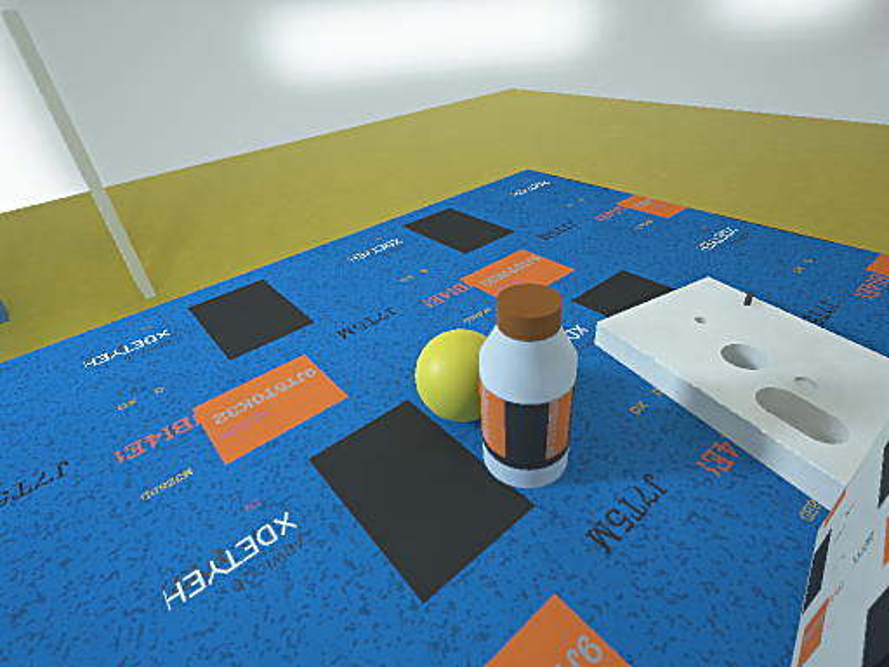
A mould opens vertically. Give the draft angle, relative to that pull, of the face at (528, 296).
90 deg.

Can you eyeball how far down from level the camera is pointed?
35 deg.

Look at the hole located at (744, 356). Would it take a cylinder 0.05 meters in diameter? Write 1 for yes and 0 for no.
0

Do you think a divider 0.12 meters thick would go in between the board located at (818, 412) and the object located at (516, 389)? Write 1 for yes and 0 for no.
0

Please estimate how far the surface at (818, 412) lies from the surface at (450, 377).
0.20 meters.

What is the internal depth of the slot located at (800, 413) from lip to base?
0.02 meters.

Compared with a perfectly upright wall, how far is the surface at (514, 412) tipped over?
0 deg.

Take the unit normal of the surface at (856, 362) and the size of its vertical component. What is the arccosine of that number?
0 deg.

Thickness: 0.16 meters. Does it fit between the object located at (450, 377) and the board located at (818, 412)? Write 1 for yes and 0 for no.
0

